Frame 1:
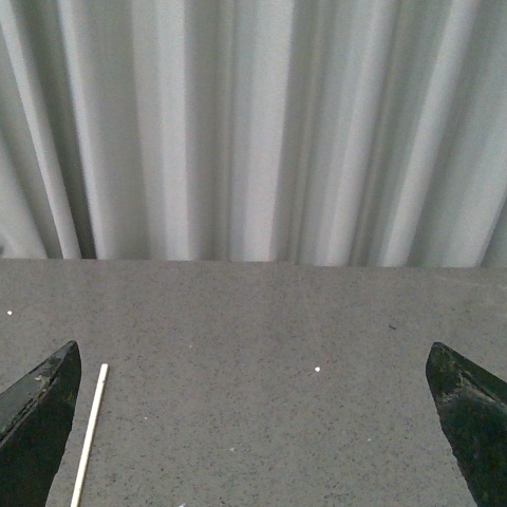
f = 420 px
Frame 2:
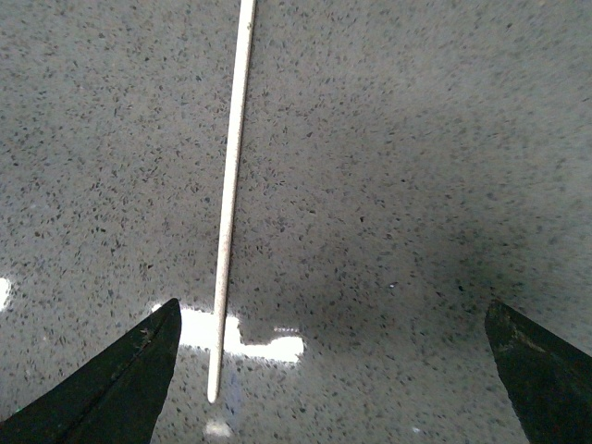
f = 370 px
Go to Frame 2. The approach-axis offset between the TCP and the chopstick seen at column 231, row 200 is 10.0 cm.
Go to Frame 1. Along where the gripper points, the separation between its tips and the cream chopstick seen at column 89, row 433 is 19.0 cm.
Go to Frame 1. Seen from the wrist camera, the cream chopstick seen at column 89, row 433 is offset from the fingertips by 12.6 cm left.
